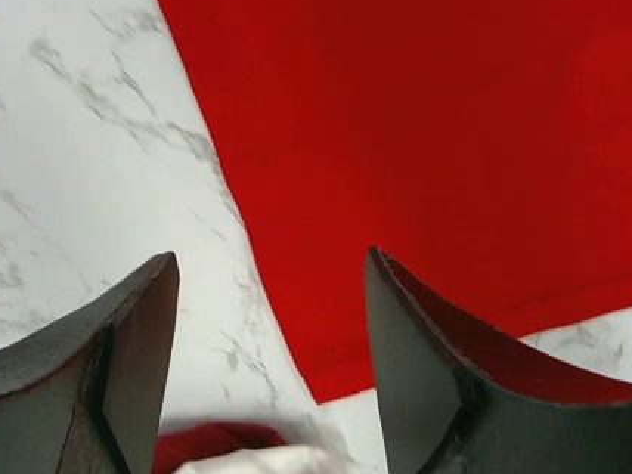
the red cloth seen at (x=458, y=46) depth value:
10.3in.
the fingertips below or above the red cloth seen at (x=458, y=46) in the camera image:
Below.
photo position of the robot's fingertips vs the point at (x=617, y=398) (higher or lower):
Higher.
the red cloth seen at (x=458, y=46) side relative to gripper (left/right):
Right.
